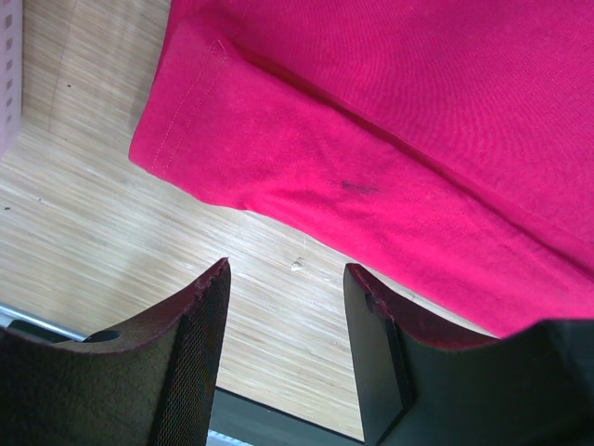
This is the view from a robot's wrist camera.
1. Range to the surface at [540, 297], in centimeters? Reply in plain English.
From the viewpoint of this photo, the surface at [540, 297] is 22.9 centimeters away.
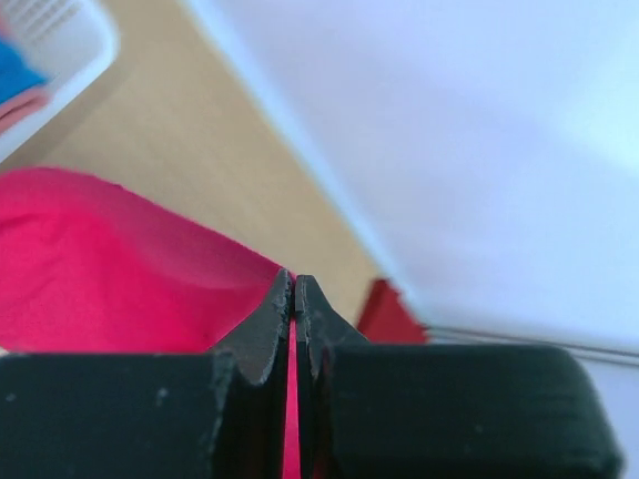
2. Range to the surface at [203, 79], in centimeters? Reply in plain English.
From the viewpoint of this photo, the surface at [203, 79] is 63.7 centimeters away.
